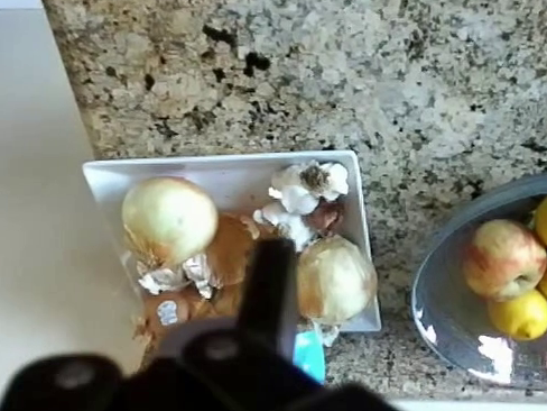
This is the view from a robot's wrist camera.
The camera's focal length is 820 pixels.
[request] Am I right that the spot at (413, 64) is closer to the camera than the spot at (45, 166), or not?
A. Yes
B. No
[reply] A.
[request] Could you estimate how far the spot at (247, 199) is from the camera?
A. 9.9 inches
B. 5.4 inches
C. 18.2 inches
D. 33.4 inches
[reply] D.
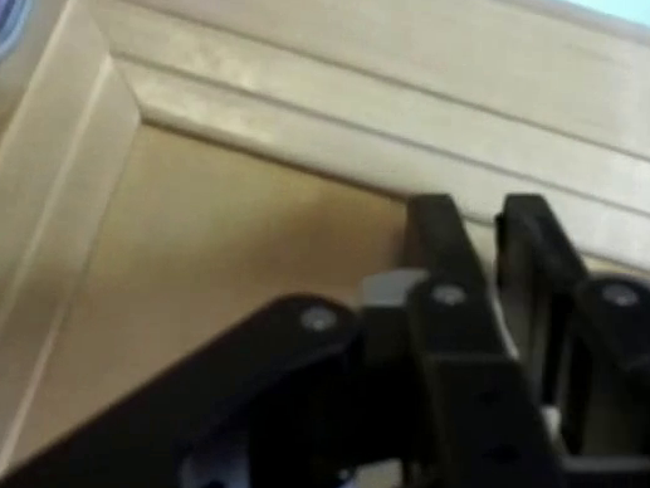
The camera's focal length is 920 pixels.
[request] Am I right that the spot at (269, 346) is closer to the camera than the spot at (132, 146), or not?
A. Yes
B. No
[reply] A.
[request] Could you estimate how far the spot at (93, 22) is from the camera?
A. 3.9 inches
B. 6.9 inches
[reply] B.
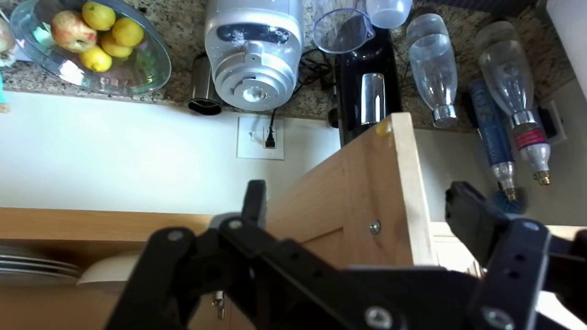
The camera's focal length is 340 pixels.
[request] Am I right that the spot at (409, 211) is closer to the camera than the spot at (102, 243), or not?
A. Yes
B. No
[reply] A.
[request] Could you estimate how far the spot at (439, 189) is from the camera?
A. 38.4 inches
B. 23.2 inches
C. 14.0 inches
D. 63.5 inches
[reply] A.
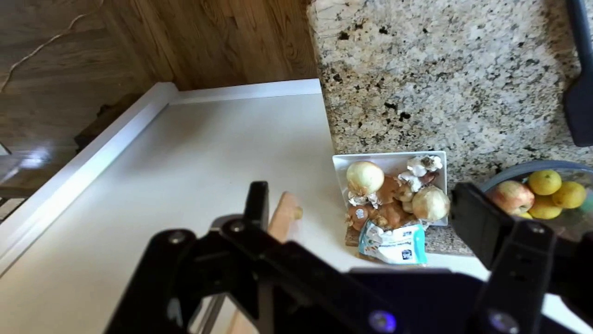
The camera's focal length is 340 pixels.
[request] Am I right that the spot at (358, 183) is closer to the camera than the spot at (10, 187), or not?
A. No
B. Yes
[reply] B.
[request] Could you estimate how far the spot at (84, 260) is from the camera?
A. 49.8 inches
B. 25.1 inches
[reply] A.
